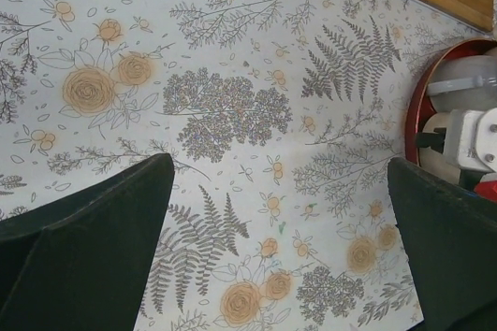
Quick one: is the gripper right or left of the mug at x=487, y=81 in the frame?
left
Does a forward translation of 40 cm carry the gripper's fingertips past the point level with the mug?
Yes
